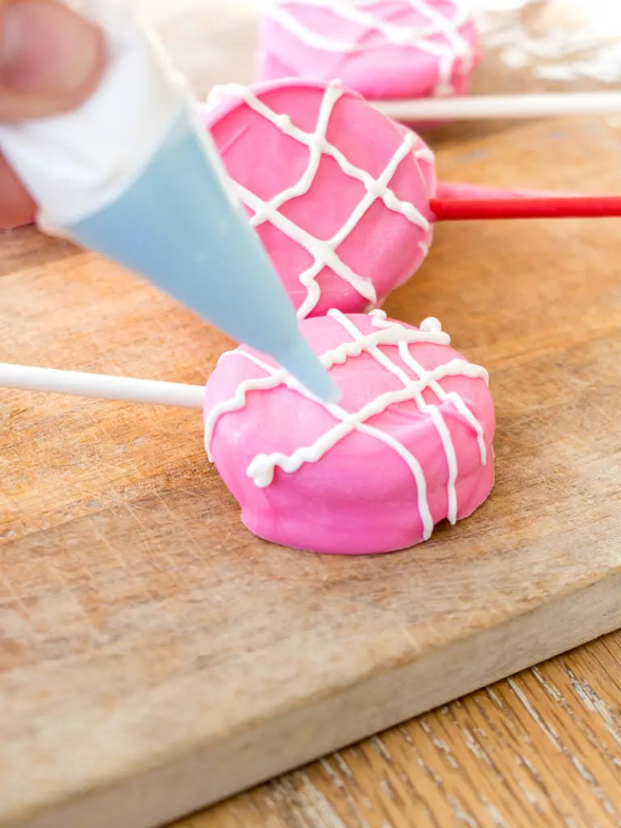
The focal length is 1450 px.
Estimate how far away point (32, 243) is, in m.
0.325
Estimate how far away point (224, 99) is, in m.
0.287
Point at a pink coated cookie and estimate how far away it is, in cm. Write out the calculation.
Position in the image: (353, 441)
Edge pixels: (207, 449), (492, 424)
Span in the image = √((492 - 207)² + (449 - 424)²) = 286 px
Physical span ≈ 4.9 cm
Depth = focal length × physical span / span in the image = 1450 × 4.9 / 286 = 24.8 cm
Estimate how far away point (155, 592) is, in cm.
24.4
